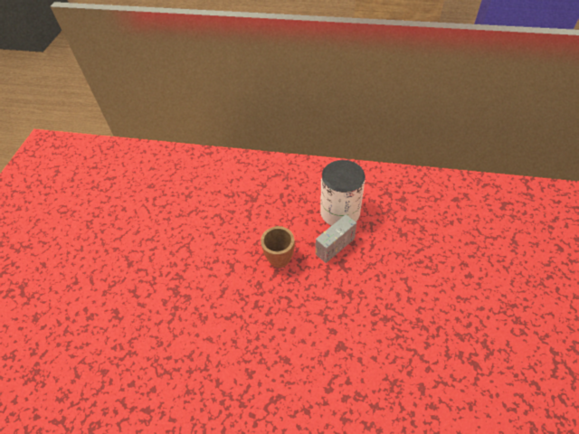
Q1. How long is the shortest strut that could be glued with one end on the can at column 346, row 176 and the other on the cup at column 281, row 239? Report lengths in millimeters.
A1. roughly 86 millimeters

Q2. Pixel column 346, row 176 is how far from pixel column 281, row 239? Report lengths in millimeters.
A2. roughly 154 millimeters

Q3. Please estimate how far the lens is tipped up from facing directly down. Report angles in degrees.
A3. roughly 37 deg

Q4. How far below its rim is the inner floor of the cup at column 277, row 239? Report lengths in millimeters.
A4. roughly 55 millimeters

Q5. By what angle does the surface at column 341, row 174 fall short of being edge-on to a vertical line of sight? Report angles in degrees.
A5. roughly 90 deg

